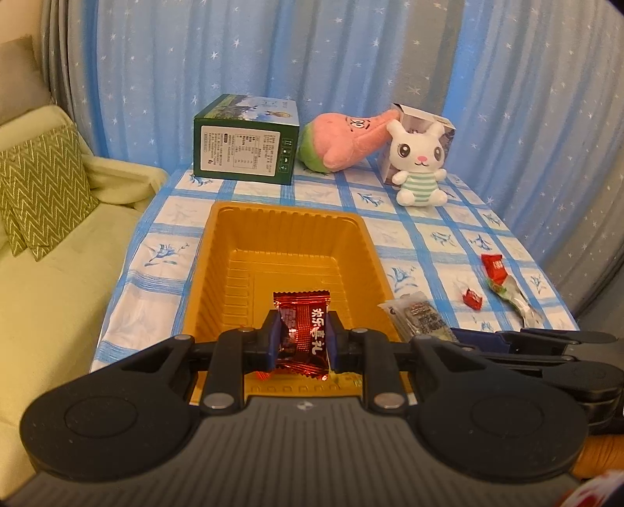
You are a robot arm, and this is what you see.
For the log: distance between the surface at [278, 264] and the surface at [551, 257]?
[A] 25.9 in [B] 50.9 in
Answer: B
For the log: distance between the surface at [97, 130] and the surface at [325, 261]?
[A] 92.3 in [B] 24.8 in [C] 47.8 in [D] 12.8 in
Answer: C
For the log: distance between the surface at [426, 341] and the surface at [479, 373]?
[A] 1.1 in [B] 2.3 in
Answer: A
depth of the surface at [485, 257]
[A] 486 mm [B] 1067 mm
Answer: A
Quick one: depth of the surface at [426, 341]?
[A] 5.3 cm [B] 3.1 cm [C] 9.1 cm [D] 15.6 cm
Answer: C
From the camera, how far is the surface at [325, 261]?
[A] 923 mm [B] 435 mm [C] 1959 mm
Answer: B
